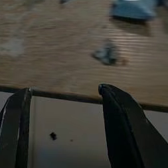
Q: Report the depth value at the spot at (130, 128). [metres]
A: 0.085 metres from the camera.
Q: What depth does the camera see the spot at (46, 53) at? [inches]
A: Looks like 9.5 inches.
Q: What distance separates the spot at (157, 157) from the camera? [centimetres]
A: 7.7 centimetres from the camera.
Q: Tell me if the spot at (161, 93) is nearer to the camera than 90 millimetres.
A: Nope.
